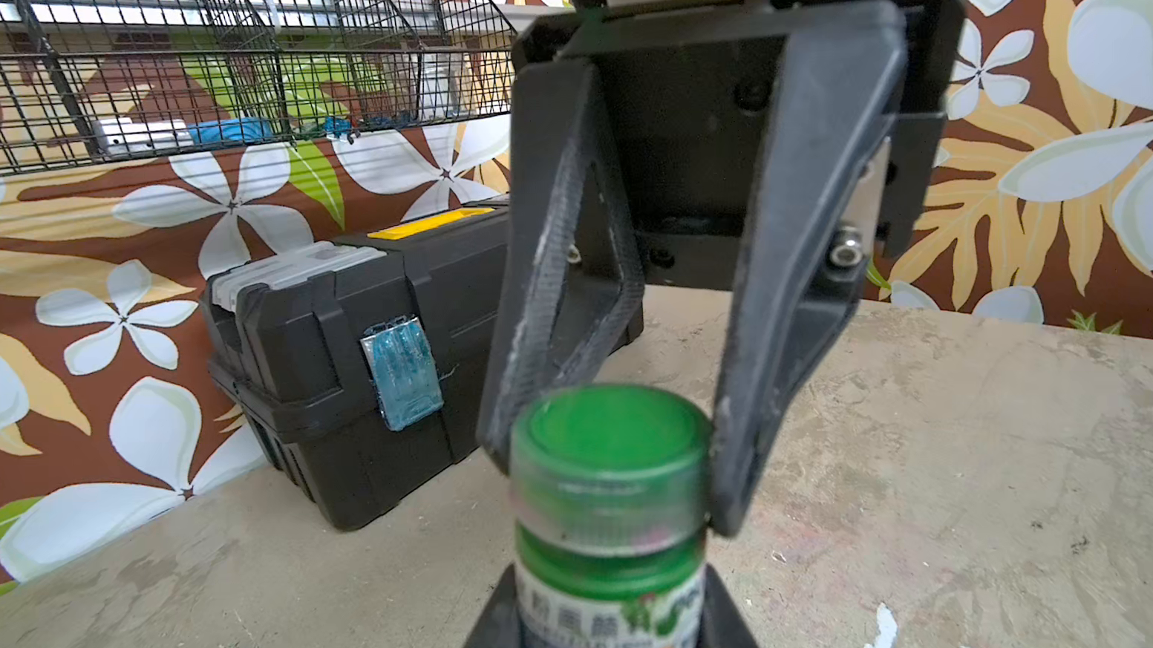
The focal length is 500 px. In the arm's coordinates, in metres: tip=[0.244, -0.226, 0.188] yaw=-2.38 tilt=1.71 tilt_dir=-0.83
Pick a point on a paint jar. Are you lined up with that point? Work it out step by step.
Paint jar: at (605, 635)
Spot straight below the gripper: (615, 593)
Error right in the image ≈ 0.001 m
Error up in the image ≈ -0.023 m
Image right, in the arm's axes = (cos(yaw), sin(yaw)) = (cos(-2.38), sin(-2.38)) = (-0.724, -0.690)
Image up, in the arm's axes = (-sin(yaw), cos(yaw)) = (0.690, -0.724)
Move = error right · image right + error up · image up = 0.001 · (-0.724, -0.690) + (-0.023) · (0.690, -0.724) = (-0.017, 0.016) m
New position = tip + move = (0.244, -0.226) + (-0.017, 0.016) = (0.227, -0.210) m
Distance to move = √((-0.017)² + 0.016²) = 0.023 m
Lined up (within 0.02 m)? 0.023 ≥ 0.02, so no
